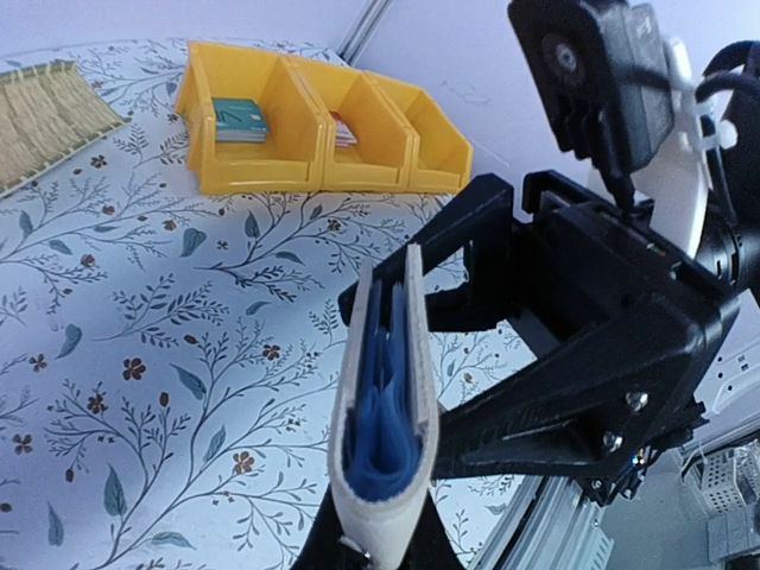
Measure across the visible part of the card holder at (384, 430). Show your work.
True span: about 1.7 cm
Edge pixels: (337, 397), (437, 414)
Apparent span = sqrt((437 - 337)^2 + (414 - 397)^2) = 101 px
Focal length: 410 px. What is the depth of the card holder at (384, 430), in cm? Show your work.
Depth = focal length * true span / apparent span = 410 * 1.7 / 101 = 6.9 cm
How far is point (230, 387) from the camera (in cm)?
26.4
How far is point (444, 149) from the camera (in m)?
0.545
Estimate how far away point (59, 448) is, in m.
0.178
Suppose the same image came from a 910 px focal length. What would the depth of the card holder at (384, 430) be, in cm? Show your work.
Depth = focal length * true span / apparent span = 910 * 1.7 / 101 = 15.3 cm
